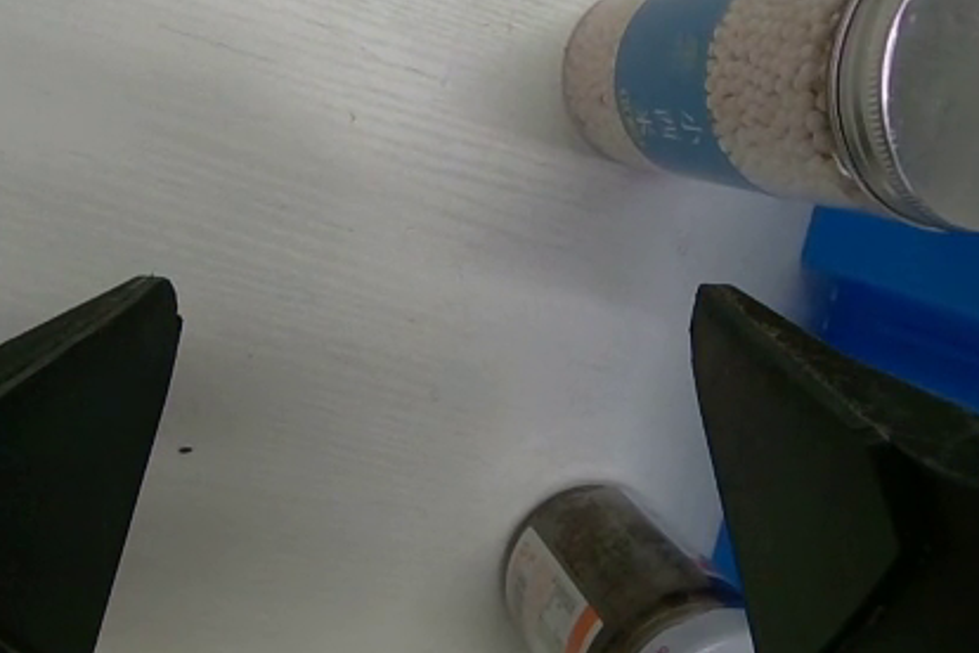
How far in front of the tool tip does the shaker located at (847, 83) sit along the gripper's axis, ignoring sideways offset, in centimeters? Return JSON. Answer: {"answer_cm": 4.3}
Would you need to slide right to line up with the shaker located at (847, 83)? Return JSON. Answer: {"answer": true}
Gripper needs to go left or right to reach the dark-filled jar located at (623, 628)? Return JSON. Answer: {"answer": "right"}
